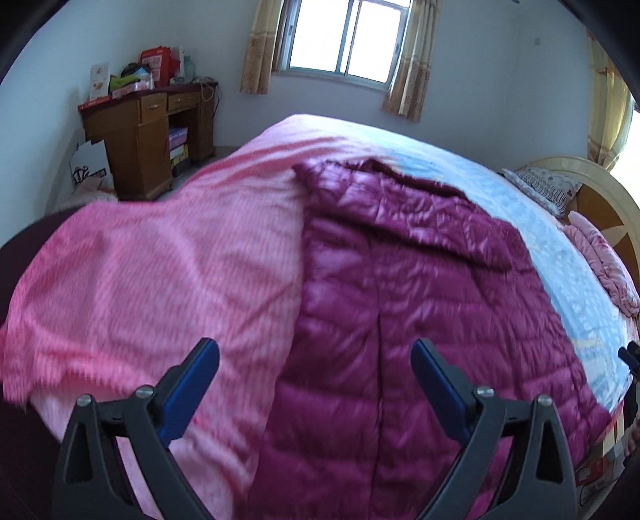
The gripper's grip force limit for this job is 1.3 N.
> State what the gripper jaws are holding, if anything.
The gripper jaws are open and not holding anything.
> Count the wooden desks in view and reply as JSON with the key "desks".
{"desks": 1}
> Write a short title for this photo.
Bedroom with clothing on the bed
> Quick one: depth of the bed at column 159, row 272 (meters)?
~0.183 m
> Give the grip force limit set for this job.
1.3 N
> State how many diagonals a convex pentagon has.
A convex pentagon has five diagonals.
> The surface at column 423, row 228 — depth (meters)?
~0.278 m
